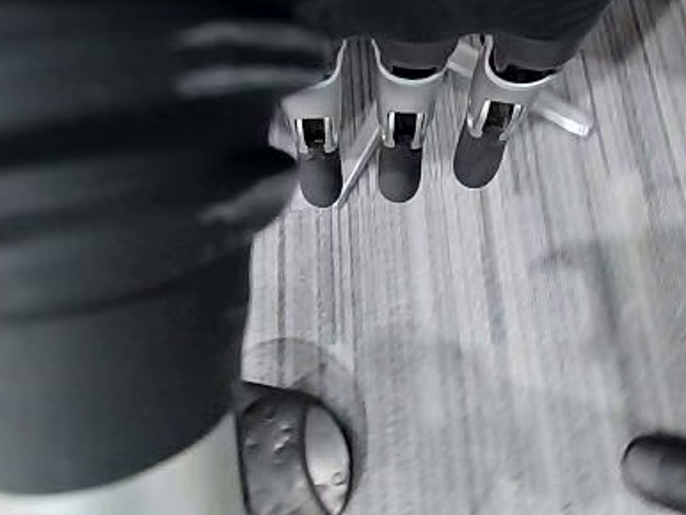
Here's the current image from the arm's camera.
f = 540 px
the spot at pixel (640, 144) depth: 57.4 cm
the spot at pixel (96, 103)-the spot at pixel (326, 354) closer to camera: the spot at pixel (96, 103)
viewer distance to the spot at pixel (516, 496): 55.3 cm
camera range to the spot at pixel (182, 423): 6.4 cm
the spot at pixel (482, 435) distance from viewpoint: 57.8 cm
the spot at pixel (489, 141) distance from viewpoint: 15.1 cm
